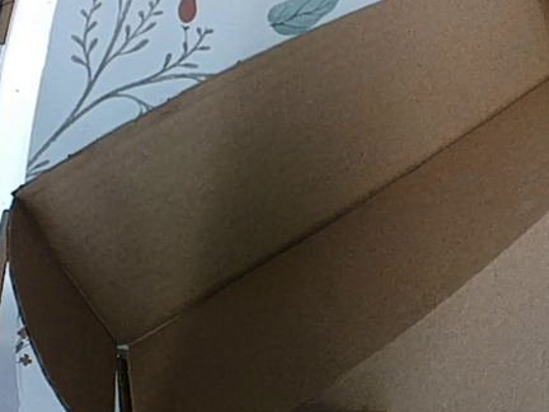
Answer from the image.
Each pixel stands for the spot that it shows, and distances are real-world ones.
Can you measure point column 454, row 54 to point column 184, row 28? 3.7 inches
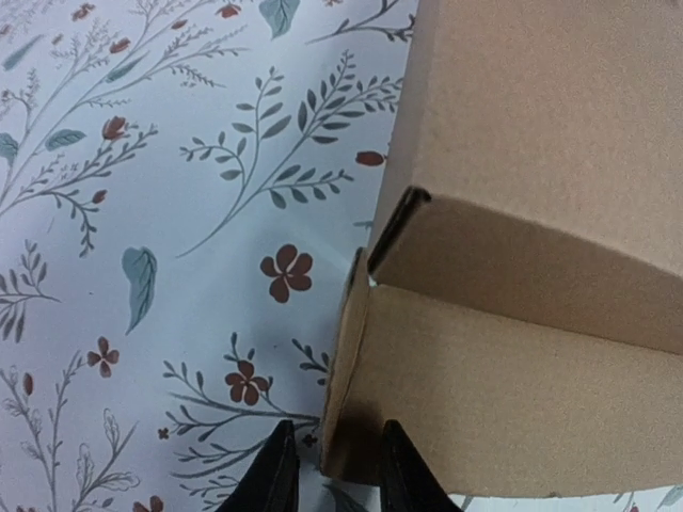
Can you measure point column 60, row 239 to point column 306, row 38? 5.1 inches
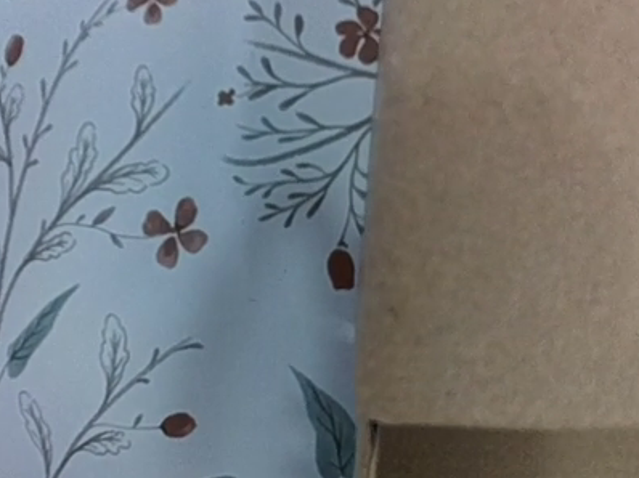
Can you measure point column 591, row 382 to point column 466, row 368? 0.7 inches
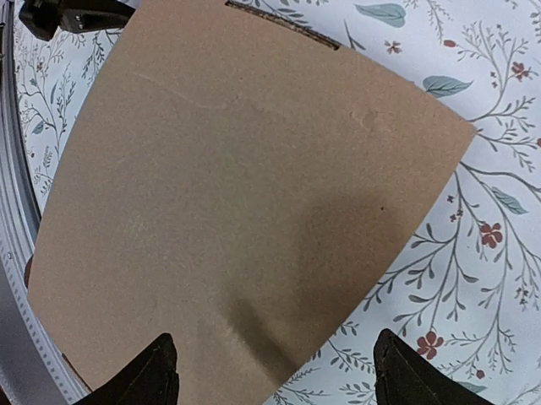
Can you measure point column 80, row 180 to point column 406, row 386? 7.0 inches
